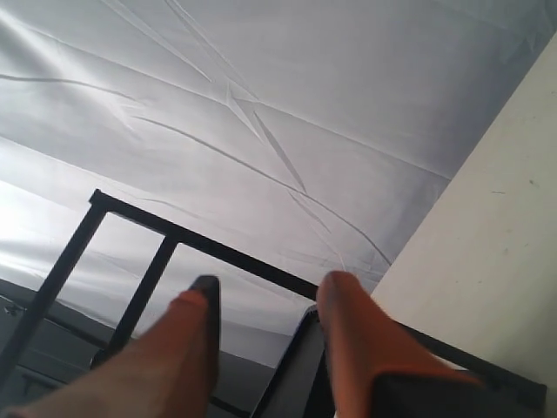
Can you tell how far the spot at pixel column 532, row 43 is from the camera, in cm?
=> 61.7 centimeters
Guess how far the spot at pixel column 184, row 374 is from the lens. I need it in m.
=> 0.073 meters
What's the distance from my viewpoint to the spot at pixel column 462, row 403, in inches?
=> 2.4 inches
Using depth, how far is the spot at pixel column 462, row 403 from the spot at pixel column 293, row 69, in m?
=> 0.656 meters
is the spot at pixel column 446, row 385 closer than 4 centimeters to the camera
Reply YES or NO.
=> NO
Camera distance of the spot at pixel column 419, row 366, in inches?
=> 2.9 inches
